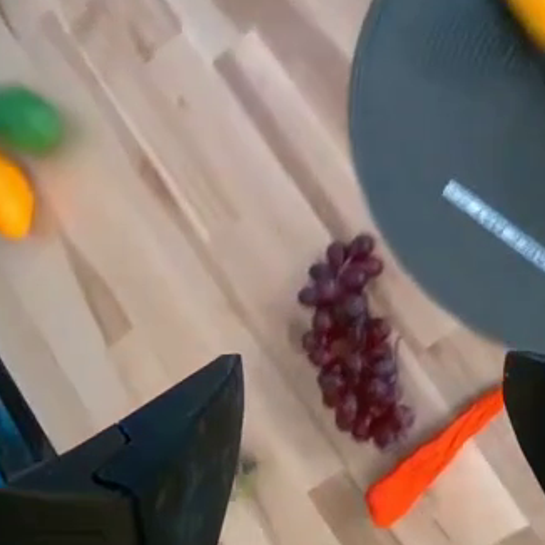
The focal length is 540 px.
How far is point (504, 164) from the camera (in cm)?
37.9
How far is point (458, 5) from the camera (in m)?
0.38
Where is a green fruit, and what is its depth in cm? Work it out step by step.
Location: (20, 119)
Edge pixels: (5, 145), (37, 94)
Apparent span = √((37 − 5)² + (145 − 94)²) = 60 px
Actual span ≈ 4.9 cm
Distance from the camera = focal length × actual span / apparent span = 540 × 4.9 / 60 = 44.1 cm
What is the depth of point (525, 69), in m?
0.37
